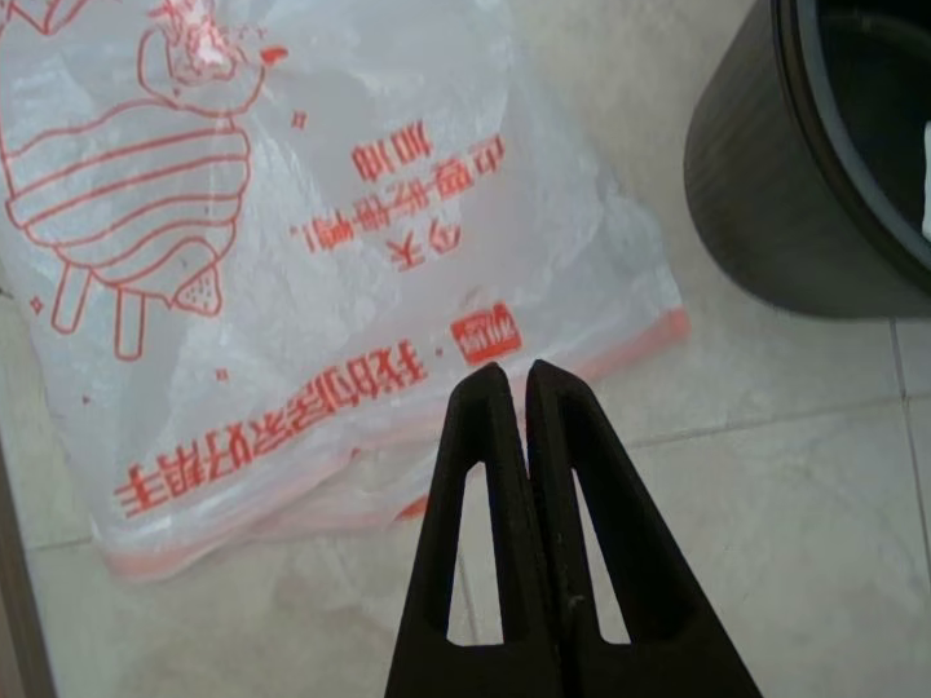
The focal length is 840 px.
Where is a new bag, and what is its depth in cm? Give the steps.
Position in the image: (263, 251)
Opposite edges: (5, 294), (544, 88)
Span in pixels = sqrt((544 - 5)^2 + (294 - 88)^2) = 577 px
Physical span ≈ 33.5 cm
Distance from the camera = focal length * physical span / span in pixels = 840 * 33.5 / 577 = 48.8 cm
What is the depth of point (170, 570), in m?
0.532
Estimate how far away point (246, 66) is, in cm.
49.3
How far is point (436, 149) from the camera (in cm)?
50.5
